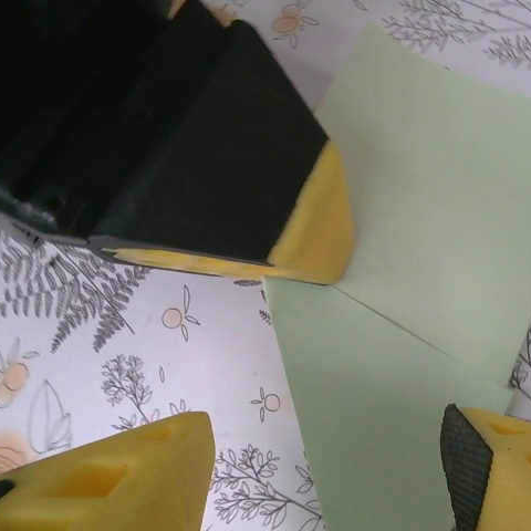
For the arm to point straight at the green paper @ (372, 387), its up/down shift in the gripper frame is 2.7cm down.
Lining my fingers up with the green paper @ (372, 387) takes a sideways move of 1.5cm right.
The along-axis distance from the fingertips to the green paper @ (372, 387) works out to 4.5cm.
